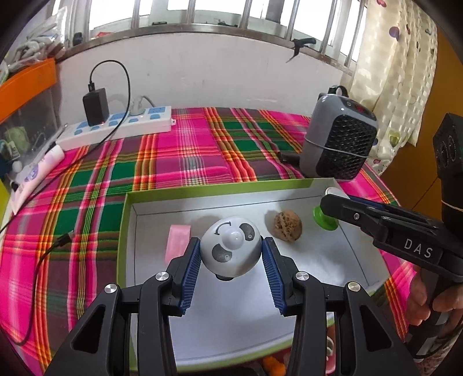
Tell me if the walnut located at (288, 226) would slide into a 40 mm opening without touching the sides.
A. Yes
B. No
A

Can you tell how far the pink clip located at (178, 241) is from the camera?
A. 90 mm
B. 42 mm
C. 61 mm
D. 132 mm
D

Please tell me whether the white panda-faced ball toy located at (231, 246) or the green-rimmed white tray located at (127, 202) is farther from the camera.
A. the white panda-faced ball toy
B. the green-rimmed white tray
B

